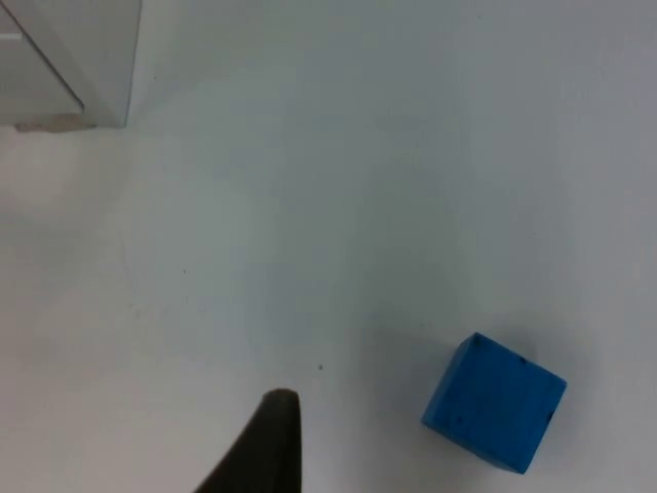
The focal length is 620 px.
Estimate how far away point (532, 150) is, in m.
0.394
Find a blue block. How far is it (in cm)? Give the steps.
Location: (494, 403)
Endpoints: (469, 450), (521, 356)
Size in pixels = √((521 - 469)² + (450 - 356)²) = 107 px
Physical size ≈ 5.1 cm
Depth = focal length · physical size / size in pixels = 620 · 5.1 / 107 = 29.6 cm
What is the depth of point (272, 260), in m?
0.379
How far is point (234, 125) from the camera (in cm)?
40.6
